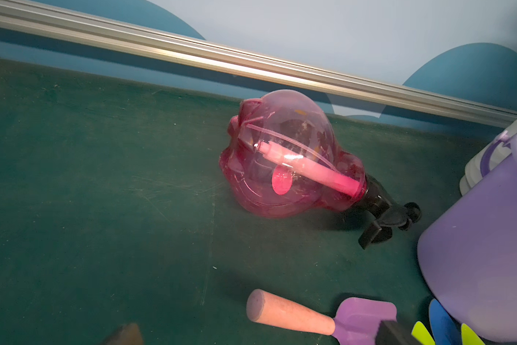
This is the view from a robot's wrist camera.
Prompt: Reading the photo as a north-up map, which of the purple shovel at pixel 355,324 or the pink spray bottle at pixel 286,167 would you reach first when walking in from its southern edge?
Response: the purple shovel

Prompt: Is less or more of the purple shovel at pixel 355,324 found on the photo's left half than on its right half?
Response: less

